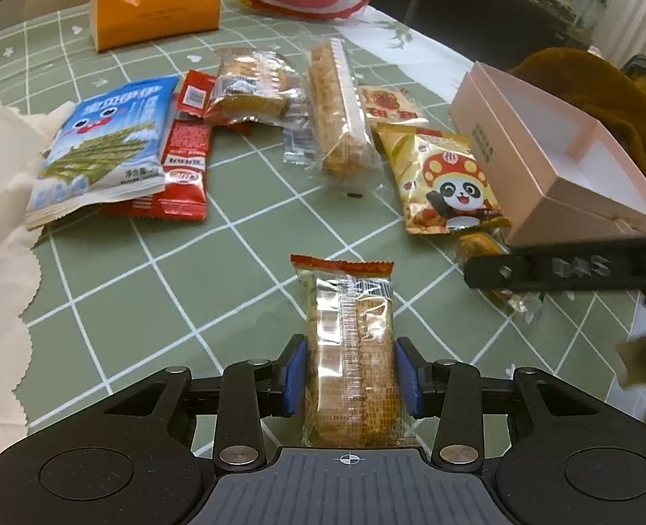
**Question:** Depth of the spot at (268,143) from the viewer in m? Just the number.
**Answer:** 0.257

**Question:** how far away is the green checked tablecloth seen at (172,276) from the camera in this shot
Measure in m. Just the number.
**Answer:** 0.179

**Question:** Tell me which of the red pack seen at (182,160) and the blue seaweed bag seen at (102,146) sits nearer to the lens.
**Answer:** blue seaweed bag

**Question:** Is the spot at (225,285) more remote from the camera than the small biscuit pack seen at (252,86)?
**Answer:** No

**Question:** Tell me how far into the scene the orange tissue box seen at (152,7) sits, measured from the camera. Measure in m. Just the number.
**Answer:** 0.301

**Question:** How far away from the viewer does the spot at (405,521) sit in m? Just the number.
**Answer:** 0.044

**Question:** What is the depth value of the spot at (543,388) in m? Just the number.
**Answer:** 0.080

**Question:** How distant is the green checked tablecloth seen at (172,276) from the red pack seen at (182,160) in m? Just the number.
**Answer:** 0.078

